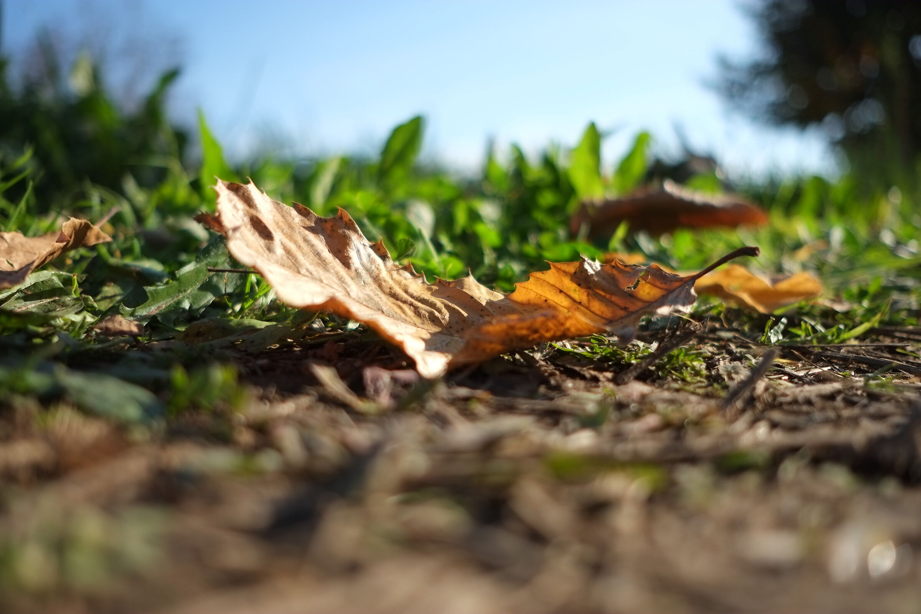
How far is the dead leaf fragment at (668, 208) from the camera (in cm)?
41.0
